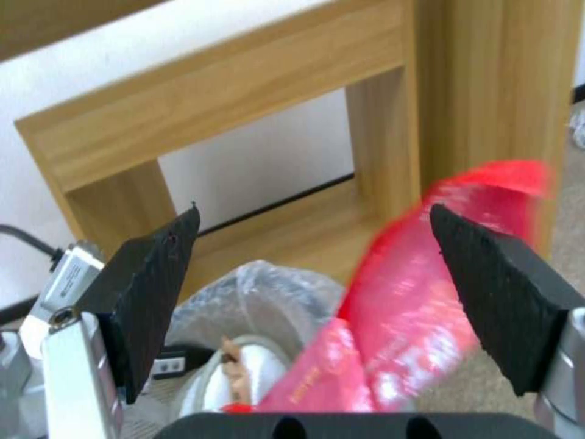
Comparing the point at (x=234, y=46) and the point at (x=559, y=403), the more distant object is the point at (x=234, y=46).
Looking through the camera, the point at (x=251, y=100) is about 41.4 cm away.
Comparing the point at (x=492, y=295) with the point at (x=364, y=44), the nearer to the camera is the point at (x=492, y=295).
In this image, the depth of the point at (x=348, y=63) is roughly 42.4 cm.
In camera coordinates, the point at (x=568, y=64) has a depth of 33.2 cm.
The point at (x=348, y=63) lies at a distance from the point at (x=364, y=44) of about 3.0 cm.
